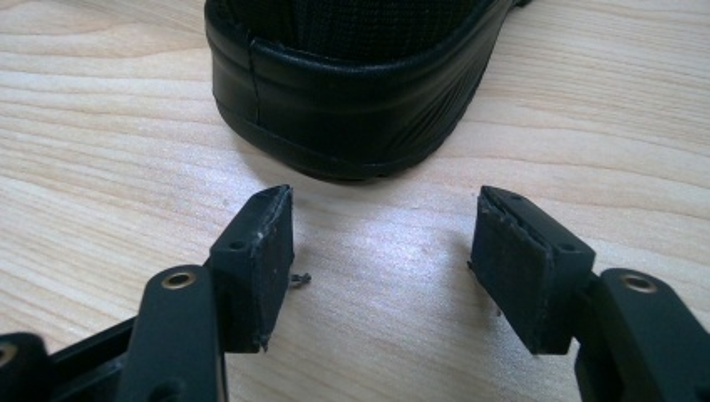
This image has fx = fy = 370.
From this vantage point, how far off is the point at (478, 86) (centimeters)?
The point at (478, 86) sits about 13.7 cm away.

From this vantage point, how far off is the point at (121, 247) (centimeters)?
The point at (121, 247) sits about 10.9 cm away.

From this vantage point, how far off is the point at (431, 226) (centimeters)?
The point at (431, 226) sits about 11.4 cm away.

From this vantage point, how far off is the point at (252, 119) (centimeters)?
The point at (252, 119) sits about 11.0 cm away.

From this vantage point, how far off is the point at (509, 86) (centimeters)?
The point at (509, 86) sits about 14.4 cm away.

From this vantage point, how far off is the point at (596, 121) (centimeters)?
The point at (596, 121) sits about 13.5 cm away.

